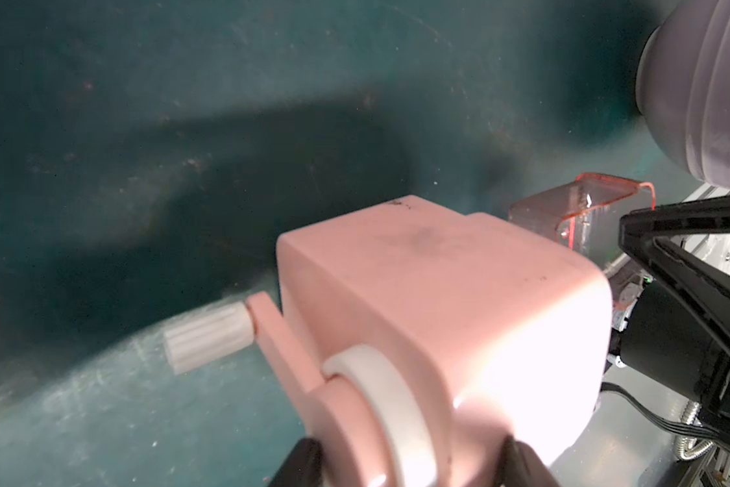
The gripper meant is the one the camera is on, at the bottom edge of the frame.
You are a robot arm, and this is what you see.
The gap between the jaw tips and the back pink sharpener at (x=434, y=346) is about 3.2 cm.
